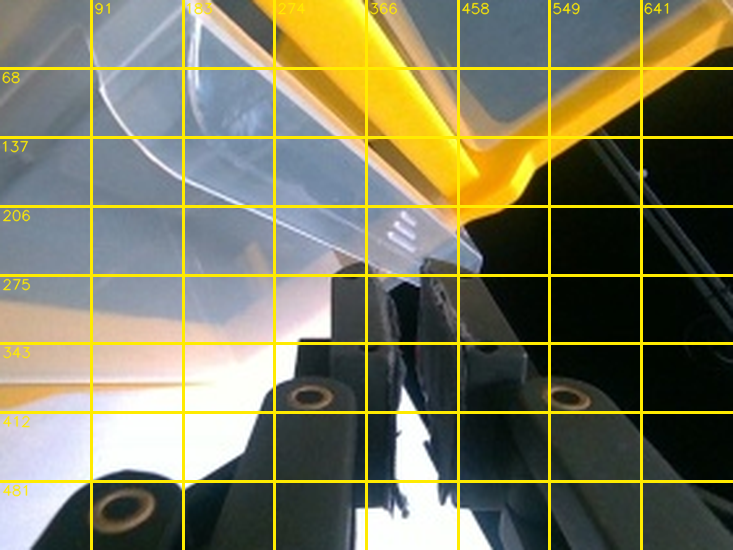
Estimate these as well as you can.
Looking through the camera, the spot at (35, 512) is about 0.13 metres away.
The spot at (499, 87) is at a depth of 0.13 metres.
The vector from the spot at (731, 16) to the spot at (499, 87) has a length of 0.06 metres.
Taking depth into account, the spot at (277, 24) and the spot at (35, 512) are 0.12 metres apart.
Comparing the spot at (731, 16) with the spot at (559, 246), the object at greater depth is the spot at (559, 246).
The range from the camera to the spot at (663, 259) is 1.05 metres.
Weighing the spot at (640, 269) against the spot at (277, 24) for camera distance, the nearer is the spot at (277, 24).
